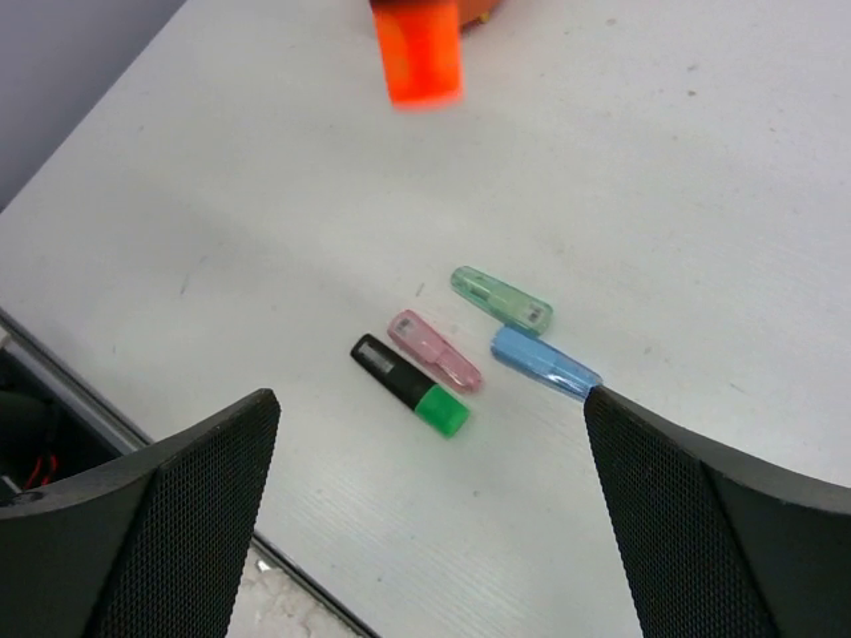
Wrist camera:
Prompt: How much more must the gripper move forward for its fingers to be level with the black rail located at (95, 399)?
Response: 16.0 cm

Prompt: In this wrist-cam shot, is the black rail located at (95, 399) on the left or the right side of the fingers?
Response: Left

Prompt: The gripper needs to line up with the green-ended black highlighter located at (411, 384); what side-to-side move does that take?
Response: 1.7 cm to the left

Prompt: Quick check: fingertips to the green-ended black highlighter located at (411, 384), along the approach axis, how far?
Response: 13.3 cm

